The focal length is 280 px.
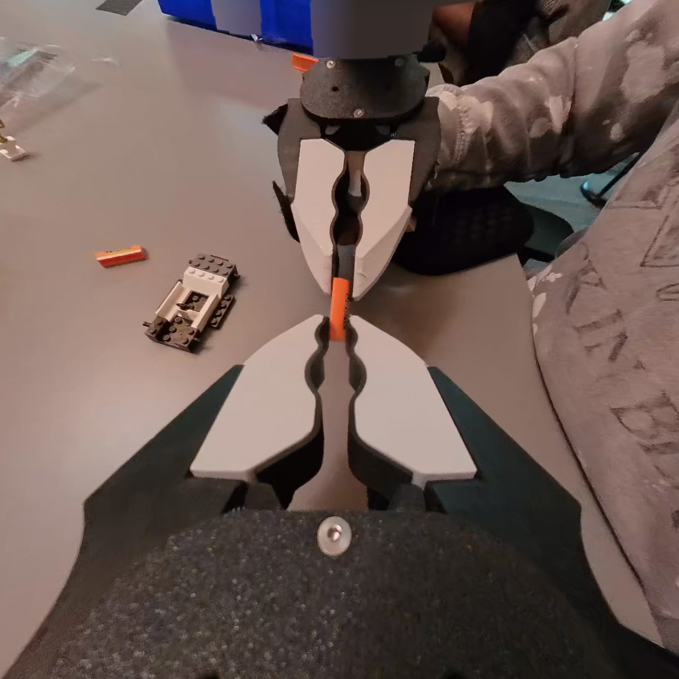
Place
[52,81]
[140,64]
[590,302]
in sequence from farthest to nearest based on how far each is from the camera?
[140,64] > [52,81] > [590,302]

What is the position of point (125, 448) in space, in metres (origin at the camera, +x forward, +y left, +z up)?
(0.178, 0.134, -0.068)

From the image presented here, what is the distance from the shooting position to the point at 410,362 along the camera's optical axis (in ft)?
0.319

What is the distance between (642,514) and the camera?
0.564 feet

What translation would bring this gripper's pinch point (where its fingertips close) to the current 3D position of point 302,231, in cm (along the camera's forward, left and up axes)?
(1.0, 1.8, 4.9)

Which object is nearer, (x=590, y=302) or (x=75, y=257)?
(x=590, y=302)

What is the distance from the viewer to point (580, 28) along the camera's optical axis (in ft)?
1.797

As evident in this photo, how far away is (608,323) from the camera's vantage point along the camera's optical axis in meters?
0.194

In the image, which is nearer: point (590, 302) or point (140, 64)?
point (590, 302)

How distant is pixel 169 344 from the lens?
0.209 meters

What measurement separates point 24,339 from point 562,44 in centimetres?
51.6

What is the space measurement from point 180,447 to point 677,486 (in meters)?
0.247

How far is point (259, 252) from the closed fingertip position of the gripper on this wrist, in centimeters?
16.0

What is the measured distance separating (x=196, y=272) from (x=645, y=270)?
30.9 centimetres

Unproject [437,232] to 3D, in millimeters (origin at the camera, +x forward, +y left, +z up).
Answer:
(280, -97, 105)

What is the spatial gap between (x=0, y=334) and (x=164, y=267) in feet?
0.375

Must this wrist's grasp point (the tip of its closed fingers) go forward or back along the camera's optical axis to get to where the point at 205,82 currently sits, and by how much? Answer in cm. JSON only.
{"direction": "forward", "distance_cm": 25.4}

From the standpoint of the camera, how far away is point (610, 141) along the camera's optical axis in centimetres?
27.0

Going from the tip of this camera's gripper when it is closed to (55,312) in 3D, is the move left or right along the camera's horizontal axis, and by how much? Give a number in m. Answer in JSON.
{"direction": "left", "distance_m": 0.211}

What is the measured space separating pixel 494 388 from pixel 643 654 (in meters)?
0.154

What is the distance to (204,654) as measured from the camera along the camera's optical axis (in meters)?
0.037

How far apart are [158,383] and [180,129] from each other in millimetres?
318

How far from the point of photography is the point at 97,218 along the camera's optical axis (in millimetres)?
259

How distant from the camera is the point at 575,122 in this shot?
10.87 inches

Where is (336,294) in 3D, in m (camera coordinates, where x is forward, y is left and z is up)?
(0.143, 0.002, 0.022)

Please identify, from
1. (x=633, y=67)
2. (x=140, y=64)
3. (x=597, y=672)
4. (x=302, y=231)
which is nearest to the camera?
(x=597, y=672)

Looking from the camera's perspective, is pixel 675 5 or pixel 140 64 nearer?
pixel 675 5
